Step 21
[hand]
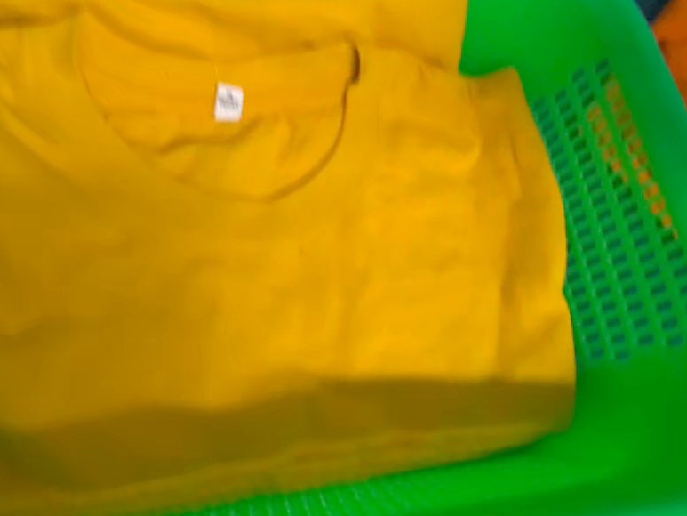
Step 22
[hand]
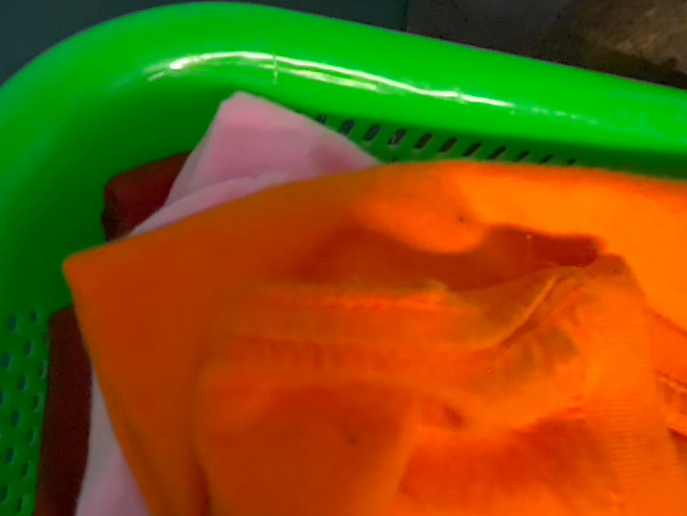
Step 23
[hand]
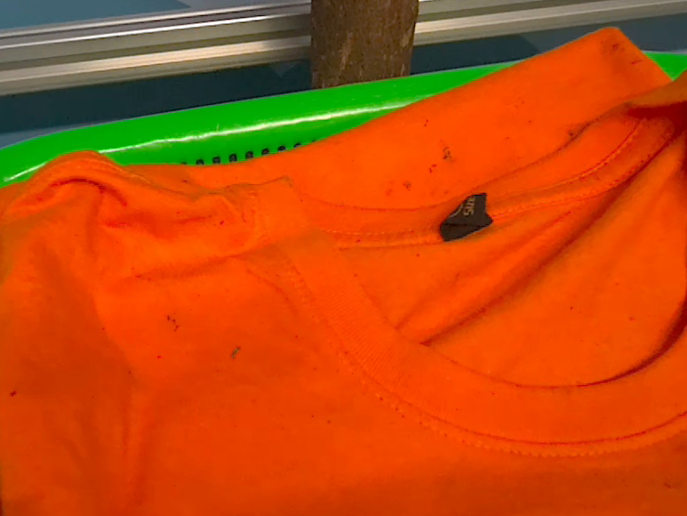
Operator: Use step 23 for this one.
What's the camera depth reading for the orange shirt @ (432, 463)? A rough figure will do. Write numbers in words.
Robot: seventeen centimetres
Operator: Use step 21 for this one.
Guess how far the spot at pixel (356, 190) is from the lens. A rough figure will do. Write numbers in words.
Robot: twenty-eight centimetres
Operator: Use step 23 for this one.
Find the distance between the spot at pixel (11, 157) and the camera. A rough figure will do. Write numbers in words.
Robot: twenty-one centimetres
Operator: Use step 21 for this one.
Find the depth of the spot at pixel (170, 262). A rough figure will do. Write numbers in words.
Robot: twenty-three centimetres
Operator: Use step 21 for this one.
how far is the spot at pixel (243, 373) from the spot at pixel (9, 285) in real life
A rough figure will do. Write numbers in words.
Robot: nine centimetres
